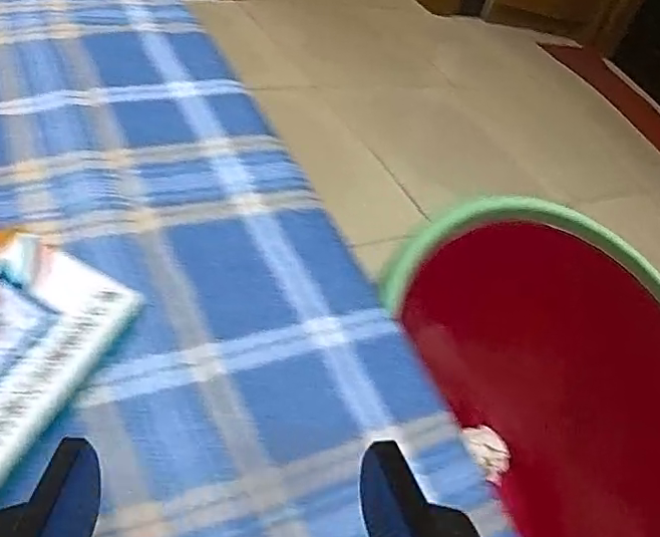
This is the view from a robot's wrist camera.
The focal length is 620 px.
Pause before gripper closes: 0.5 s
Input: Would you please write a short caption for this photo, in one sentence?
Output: A gripper hovers over a cloth-covered table beside an open container on a tiled floor.
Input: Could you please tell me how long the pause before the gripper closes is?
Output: 0.5 s
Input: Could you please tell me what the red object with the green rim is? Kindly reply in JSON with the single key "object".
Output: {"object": "bin"}
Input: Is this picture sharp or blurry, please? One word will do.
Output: Blurry
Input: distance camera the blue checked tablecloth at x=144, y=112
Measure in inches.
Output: Close to 10.7 inches.
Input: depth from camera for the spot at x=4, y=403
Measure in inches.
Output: Maybe 5.7 inches.
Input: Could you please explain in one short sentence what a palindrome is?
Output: A palindrome is a word or phrase that reads the same forwards and backwards.
